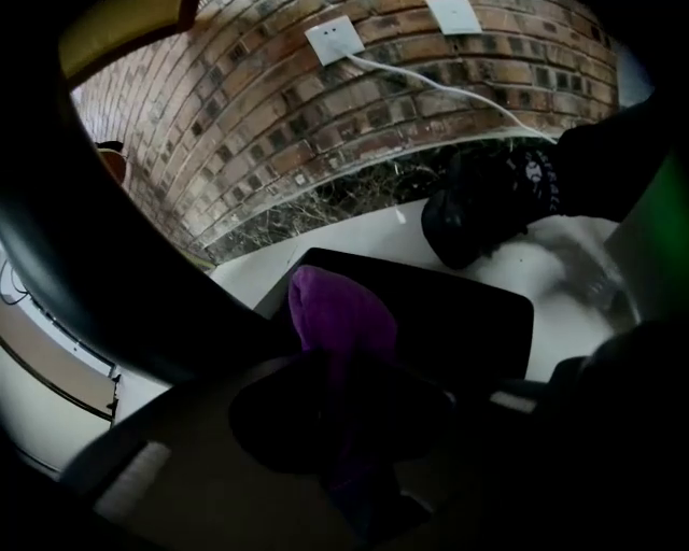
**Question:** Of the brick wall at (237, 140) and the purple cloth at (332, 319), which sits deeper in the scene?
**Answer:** the brick wall

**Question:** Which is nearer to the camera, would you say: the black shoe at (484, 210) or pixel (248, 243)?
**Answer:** the black shoe at (484, 210)

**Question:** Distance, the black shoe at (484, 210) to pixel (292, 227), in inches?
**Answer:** 18.9in

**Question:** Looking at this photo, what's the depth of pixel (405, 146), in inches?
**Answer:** 11.3in

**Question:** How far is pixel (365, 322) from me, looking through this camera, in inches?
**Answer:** 4.3in

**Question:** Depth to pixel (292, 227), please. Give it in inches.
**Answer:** 19.4in

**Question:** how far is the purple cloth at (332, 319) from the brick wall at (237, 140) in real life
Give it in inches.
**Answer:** 19.8in

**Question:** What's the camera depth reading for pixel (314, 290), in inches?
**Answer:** 4.3in

